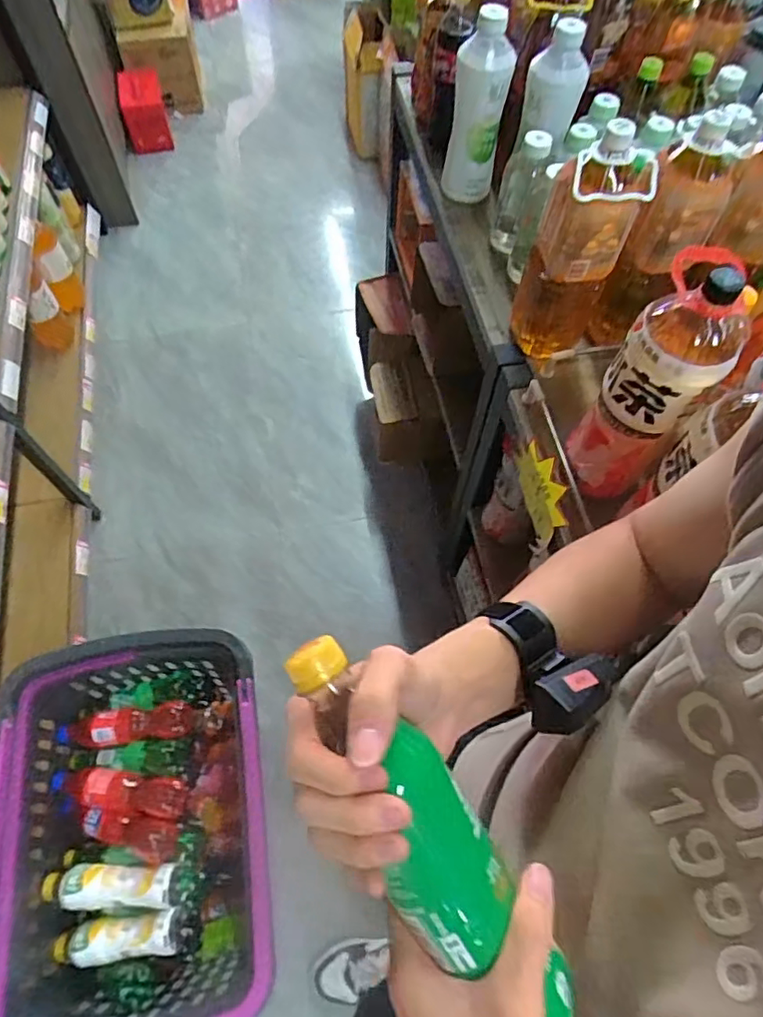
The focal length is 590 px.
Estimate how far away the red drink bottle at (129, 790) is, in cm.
106.3
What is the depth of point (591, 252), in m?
0.721
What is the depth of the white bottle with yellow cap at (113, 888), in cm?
100.0
